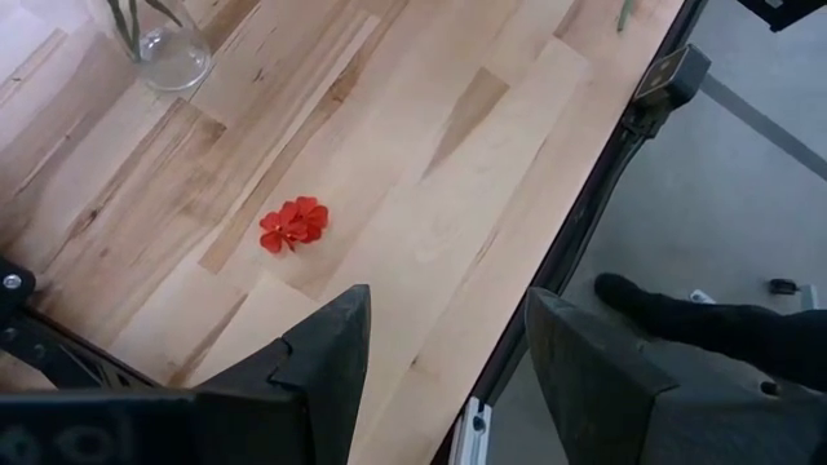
1. From the wrist camera's view, on which side of the gripper, right or left, could another object sit while sharing the vase's side?
left
2. Which way would a fan aimed from the stray red bloom at the vase push the air, right or left as seen by the camera?
left
3. If I crop the image to keep only what lies left of the gripper, will the stray red bloom still be in the crop?
yes
